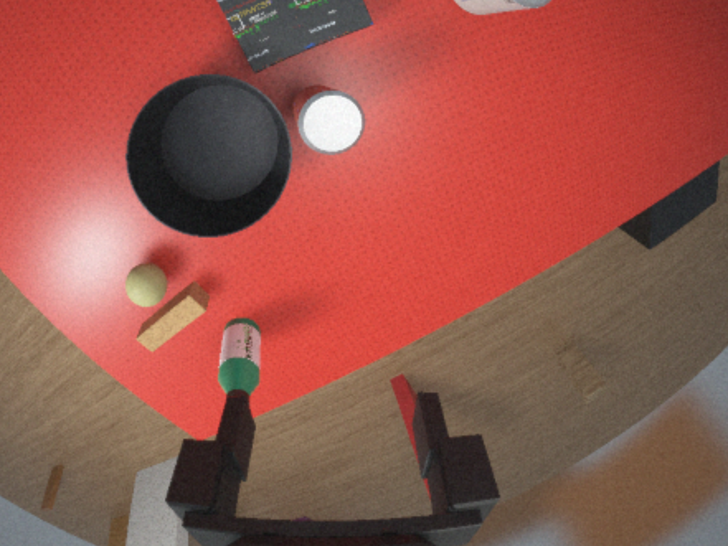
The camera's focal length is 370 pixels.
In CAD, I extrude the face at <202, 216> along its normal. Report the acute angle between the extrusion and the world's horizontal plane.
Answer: roughly 9°
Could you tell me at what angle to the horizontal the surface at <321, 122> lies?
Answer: roughly 0°
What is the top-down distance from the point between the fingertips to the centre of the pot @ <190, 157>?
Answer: roughly 9.5 centimeters
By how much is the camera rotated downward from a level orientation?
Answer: roughly 56°
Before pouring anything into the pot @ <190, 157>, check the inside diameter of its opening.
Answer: roughly 15.9 centimeters
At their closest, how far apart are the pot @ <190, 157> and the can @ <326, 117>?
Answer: roughly 0.9 centimeters
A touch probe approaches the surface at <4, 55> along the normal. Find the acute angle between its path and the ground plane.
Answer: roughly 90°
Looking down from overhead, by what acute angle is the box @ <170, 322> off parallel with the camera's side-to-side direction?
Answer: roughly 31°
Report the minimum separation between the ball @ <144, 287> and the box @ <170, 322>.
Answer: roughly 1.8 centimeters
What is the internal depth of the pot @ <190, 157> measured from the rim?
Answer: roughly 7.7 centimeters
